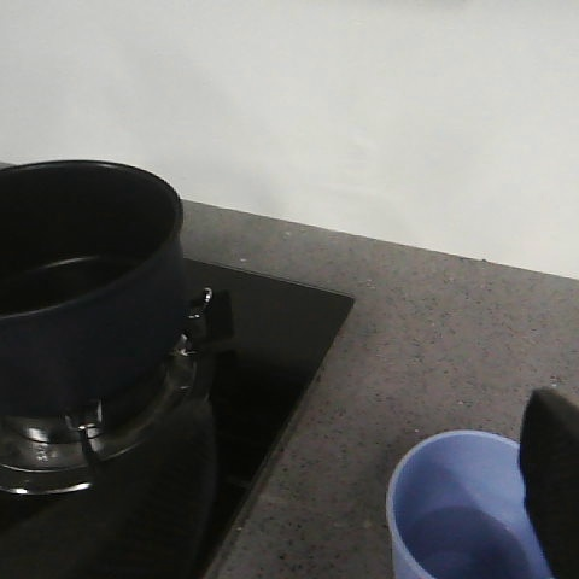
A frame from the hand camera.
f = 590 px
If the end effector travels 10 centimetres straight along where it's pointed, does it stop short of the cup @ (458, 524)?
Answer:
Yes.
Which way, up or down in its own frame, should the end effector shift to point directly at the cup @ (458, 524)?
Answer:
Down.
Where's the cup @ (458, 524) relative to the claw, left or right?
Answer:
Right.
